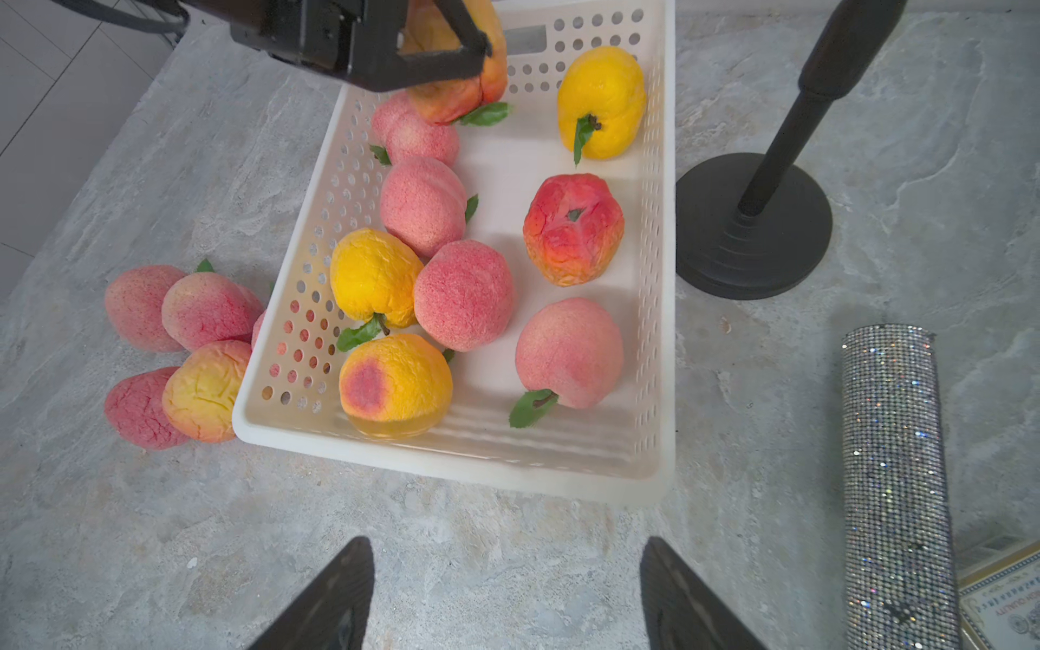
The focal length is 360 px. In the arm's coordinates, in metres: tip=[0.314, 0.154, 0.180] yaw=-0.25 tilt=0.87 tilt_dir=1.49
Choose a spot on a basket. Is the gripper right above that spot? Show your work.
Basket: pixel (451, 466)
Where the gripper would land: (556, 522)
Error right in the image ≈ -0.046 m
Error up in the image ≈ 0.027 m
Image right, in the arm's axes = (cos(yaw), sin(yaw)) = (cos(-0.25), sin(-0.25)) = (0.969, -0.247)
Image up, in the arm's axes = (-sin(yaw), cos(yaw)) = (0.247, 0.969)
Move = error right · image right + error up · image up = -0.046 · (0.969, -0.247) + 0.027 · (0.247, 0.969) = (-0.038, 0.038) m
Goal = tip + move = (0.314, 0.154) + (-0.038, 0.038) = (0.276, 0.192) m
Length of the move = √((-0.038)² + 0.038²) = 0.054 m
Lined up (within 0.02 m)? 0.054 ≥ 0.02, so no
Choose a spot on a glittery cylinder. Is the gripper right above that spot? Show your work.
Glittery cylinder: pixel (894, 478)
Where the gripper would land: (556, 522)
Error right in the image ≈ 0.179 m
Error up in the image ≈ 0.023 m
Image right, in the arm's axes = (cos(yaw), sin(yaw)) = (cos(-0.25), sin(-0.25)) = (0.969, -0.247)
Image up, in the arm's axes = (-sin(yaw), cos(yaw)) = (0.247, 0.969)
Move = error right · image right + error up · image up = 0.179 · (0.969, -0.247) + 0.023 · (0.247, 0.969) = (0.179, -0.022) m
Goal = tip + move = (0.314, 0.154) + (0.179, -0.022) = (0.493, 0.132) m
Length of the move = √(0.179² + (-0.022)²) = 0.180 m
Lined up (within 0.02 m)? 0.180 ≥ 0.02, so no
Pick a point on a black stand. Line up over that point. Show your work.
Black stand: pixel (755, 226)
Where the gripper would land: (556, 522)
Error right in the image ≈ 0.153 m
Error up in the image ≈ 0.184 m
Image right, in the arm's axes = (cos(yaw), sin(yaw)) = (cos(-0.25), sin(-0.25)) = (0.969, -0.247)
Image up, in the arm's axes = (-sin(yaw), cos(yaw)) = (0.247, 0.969)
Move = error right · image right + error up · image up = 0.153 · (0.969, -0.247) + 0.184 · (0.247, 0.969) = (0.194, 0.141) m
Goal = tip + move = (0.314, 0.154) + (0.194, 0.141) = (0.508, 0.295) m
Length of the move = √(0.194² + 0.141²) = 0.240 m
Lined up to begin with (within 0.02 m)? 0.240 ≥ 0.02, so no
